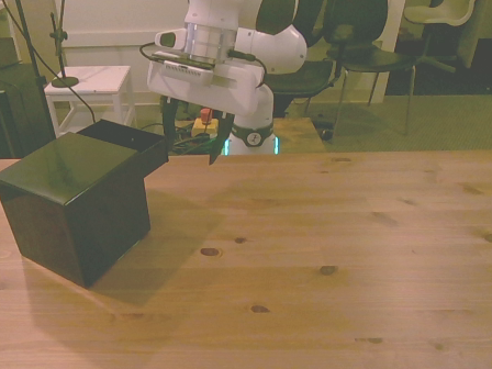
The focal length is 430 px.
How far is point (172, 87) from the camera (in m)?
0.730
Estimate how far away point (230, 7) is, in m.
0.640
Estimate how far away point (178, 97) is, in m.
0.730
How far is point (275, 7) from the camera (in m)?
0.693
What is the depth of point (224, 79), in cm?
68.1
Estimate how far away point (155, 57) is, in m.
0.725
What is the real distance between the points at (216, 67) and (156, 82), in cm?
12.0
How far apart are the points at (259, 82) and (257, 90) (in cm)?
1.5
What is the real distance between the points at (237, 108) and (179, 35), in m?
0.146
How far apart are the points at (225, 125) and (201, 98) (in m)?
0.060
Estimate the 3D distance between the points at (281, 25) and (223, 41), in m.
0.127
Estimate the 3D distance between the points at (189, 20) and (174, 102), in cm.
14.1
